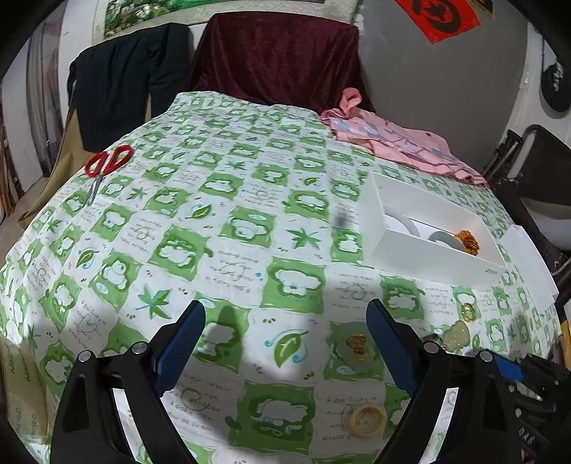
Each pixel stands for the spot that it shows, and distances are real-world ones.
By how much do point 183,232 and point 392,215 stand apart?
226 mm

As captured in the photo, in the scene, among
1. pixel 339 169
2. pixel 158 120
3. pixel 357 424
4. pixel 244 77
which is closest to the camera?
pixel 357 424

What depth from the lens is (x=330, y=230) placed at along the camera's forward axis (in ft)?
0.676

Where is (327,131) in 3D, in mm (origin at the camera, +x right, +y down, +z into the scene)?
(83, -227, 400)

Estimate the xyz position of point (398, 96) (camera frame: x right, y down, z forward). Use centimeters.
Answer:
(40.2, -52.8, 58.2)

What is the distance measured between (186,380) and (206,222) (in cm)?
13.1

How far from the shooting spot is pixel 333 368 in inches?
4.75

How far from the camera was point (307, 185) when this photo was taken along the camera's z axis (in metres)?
0.250

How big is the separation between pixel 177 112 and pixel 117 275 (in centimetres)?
45.4

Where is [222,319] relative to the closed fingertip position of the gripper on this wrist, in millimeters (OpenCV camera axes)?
(-41, 14, 1)

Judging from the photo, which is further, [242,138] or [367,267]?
[242,138]

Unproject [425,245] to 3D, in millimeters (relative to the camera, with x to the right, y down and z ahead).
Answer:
(113, 2, 154)

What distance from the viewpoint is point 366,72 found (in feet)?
1.800

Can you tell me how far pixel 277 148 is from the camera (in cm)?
30.8

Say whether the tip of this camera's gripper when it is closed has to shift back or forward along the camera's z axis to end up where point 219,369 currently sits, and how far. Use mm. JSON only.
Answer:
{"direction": "back", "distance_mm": 21}

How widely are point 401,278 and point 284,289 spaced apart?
0.110 metres

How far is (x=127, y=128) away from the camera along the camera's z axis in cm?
54.8

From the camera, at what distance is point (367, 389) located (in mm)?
112

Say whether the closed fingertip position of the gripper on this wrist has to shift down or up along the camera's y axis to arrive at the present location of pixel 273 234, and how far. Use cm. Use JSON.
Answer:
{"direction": "up", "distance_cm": 4.2}

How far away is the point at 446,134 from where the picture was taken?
62.1 cm

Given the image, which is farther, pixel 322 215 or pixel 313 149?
pixel 313 149

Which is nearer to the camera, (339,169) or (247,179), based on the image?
(247,179)

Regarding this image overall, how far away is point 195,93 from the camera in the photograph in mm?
463

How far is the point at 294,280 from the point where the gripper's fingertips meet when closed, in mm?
32

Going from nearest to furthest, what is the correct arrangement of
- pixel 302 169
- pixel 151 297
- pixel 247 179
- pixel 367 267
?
pixel 151 297, pixel 367 267, pixel 247 179, pixel 302 169

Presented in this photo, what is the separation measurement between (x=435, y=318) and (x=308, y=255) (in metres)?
0.129

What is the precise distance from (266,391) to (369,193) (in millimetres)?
193
